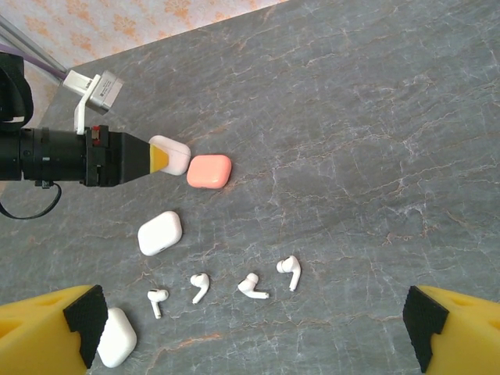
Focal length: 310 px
Where is the white earbud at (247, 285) located with respect to the camera? Answer as x, y, z in centimeters, with axes x right, y down, z forward. (-0.6, 10.1, 30.6)
